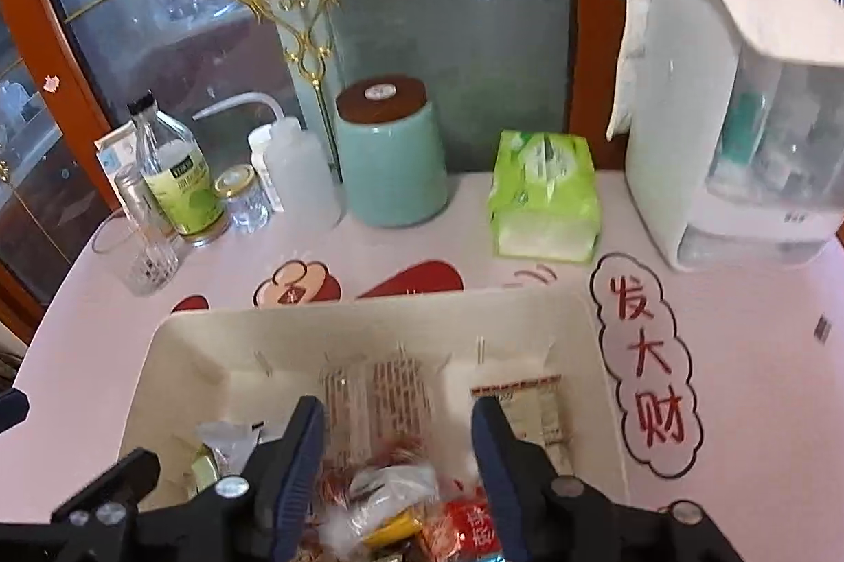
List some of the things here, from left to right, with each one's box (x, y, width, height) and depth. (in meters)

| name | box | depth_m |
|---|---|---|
| clear drinking glass | [91, 210, 88, 86] | 0.441 |
| green labeled bottle | [128, 92, 101, 154] | 0.392 |
| clear plastic food bag | [196, 421, 68, 57] | 0.251 |
| small glass jar | [214, 164, 57, 69] | 0.437 |
| white squeeze bottle | [264, 117, 77, 117] | 0.393 |
| clear plastic food bag | [318, 463, 120, 98] | 0.216 |
| clear plastic food bag | [321, 351, 111, 118] | 0.273 |
| teal canister | [336, 75, 112, 152] | 0.369 |
| clear plastic food bag | [471, 375, 102, 100] | 0.284 |
| green tissue pack | [488, 130, 113, 132] | 0.346 |

